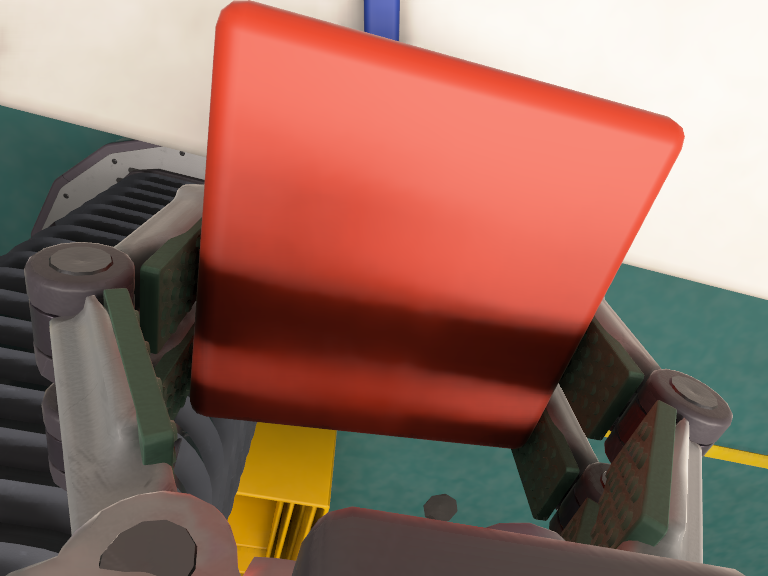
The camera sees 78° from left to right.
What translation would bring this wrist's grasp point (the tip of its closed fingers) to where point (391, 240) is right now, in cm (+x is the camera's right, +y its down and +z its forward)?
(0.3, -2.0, -4.1)

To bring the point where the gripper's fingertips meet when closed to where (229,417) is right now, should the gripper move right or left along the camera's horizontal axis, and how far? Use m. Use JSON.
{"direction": "left", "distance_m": 0.036}

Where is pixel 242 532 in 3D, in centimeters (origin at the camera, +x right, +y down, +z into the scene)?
(-42.6, 73.6, 142.8)

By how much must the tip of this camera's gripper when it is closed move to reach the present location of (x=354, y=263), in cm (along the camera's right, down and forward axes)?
(-0.5, -1.5, -4.0)

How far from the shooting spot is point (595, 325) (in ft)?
0.371

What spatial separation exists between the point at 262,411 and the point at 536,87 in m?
0.091

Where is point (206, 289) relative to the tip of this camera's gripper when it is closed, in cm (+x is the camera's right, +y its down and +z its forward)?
(-3.5, -1.0, -3.9)

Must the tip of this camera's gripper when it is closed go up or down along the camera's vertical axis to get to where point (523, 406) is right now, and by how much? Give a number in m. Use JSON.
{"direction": "down", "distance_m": 0.020}

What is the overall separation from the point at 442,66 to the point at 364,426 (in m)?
0.083

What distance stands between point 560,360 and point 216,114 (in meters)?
0.091

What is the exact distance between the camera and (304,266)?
9.5cm

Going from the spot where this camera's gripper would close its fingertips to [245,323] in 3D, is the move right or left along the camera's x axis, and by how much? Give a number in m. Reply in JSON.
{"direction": "left", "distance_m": 0.028}

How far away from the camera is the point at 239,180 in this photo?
0.086m

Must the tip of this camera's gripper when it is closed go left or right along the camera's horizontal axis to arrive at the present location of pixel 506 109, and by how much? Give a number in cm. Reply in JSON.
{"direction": "right", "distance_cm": 2.3}

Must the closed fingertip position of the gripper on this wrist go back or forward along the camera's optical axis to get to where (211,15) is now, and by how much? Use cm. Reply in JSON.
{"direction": "forward", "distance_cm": 5.8}

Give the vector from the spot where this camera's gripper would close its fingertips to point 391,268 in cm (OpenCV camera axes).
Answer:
(0.3, -1.4, -3.8)

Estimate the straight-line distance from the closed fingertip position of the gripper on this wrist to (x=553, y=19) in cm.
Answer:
15.3

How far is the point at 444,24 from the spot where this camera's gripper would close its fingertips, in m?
0.137

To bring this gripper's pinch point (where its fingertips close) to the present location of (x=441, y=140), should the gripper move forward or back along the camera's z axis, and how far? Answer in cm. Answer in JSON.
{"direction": "back", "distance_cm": 5.0}

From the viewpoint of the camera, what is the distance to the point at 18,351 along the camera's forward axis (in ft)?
1.232
